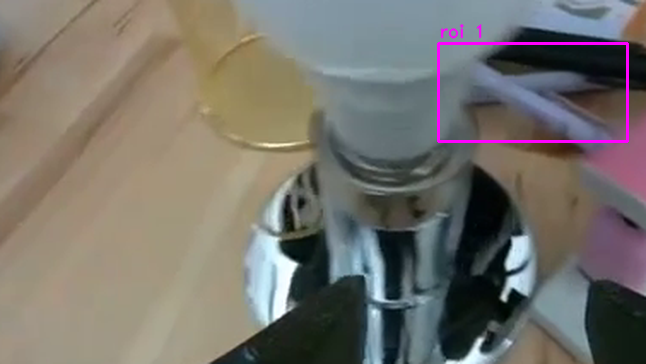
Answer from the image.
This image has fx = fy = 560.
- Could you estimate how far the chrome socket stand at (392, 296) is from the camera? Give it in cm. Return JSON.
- {"result_cm": 15.5}
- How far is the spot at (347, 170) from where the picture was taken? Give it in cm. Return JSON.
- {"result_cm": 12.6}
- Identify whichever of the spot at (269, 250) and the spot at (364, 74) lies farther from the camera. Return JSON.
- {"result": "spot at (269, 250)"}
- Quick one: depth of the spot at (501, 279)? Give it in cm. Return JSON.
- {"result_cm": 17.0}
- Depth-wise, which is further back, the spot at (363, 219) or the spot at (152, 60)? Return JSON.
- {"result": "spot at (152, 60)"}
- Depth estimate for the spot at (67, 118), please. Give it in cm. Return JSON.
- {"result_cm": 25.5}
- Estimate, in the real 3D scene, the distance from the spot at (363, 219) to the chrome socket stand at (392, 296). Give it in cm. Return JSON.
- {"result_cm": 3.3}
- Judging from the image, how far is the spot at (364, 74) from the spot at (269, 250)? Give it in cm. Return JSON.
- {"result_cm": 11.4}
